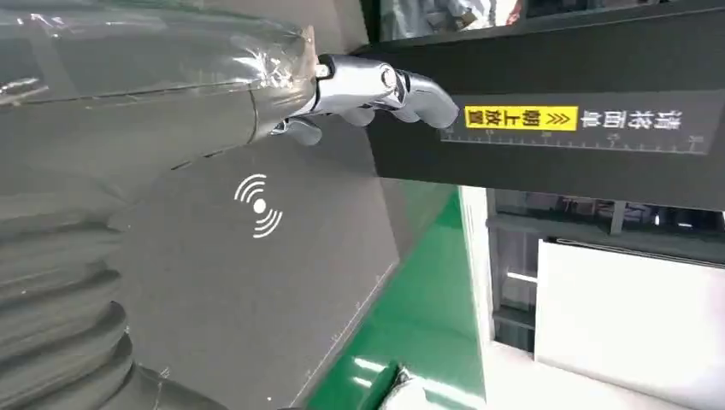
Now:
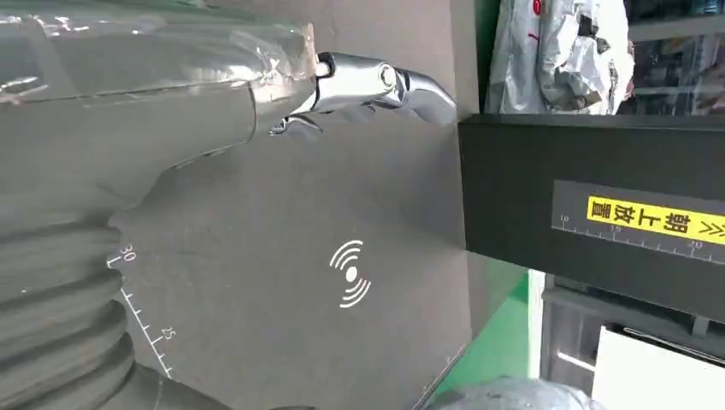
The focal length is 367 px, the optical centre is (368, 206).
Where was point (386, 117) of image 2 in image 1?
hidden
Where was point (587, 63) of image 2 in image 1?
out of view
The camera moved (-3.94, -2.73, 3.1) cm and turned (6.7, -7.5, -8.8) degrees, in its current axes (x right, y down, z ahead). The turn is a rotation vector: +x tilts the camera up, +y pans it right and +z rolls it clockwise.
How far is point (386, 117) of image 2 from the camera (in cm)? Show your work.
Match in image 1: hidden, so can't triangulate
Depth: about 28.9 cm
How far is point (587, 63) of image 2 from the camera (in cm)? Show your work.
Match in image 1: out of view, so can't triangulate
Depth: about 42.1 cm
